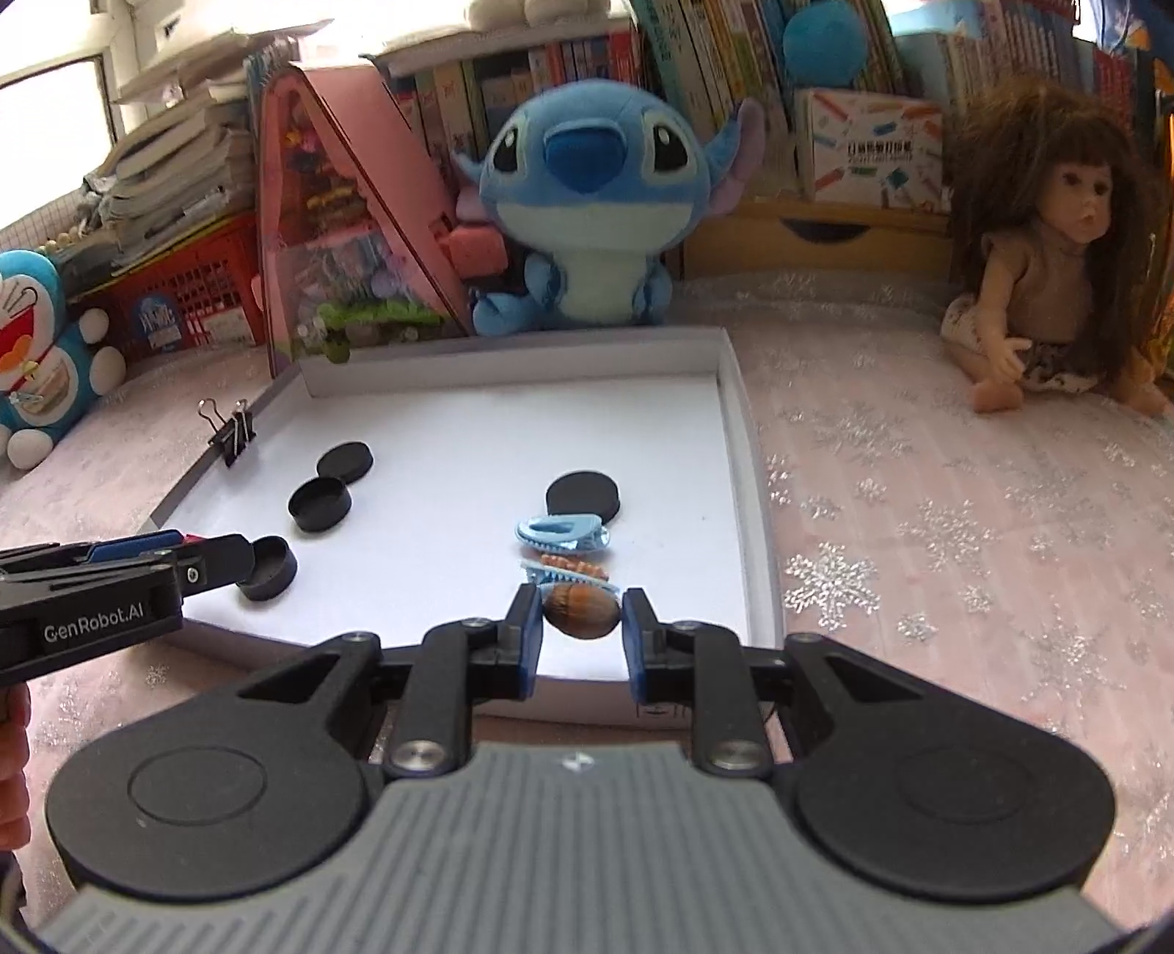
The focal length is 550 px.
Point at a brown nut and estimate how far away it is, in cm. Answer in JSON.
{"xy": [580, 610], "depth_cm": 13.5}
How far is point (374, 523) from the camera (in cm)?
25.9
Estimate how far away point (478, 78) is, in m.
0.375
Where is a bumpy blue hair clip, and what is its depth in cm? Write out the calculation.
Position in the image: (569, 531)
Edges: (517, 536), (607, 533)
Size in the image = sqrt((607 - 517)^2 + (536 - 533)^2) = 90 px
Actual size ≈ 3.8 cm
Distance = focal length * actual size / size in the image = 550 * 3.8 / 90 = 23.2 cm
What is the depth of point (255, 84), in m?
0.333
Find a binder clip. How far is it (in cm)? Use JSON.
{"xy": [234, 435], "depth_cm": 29.4}
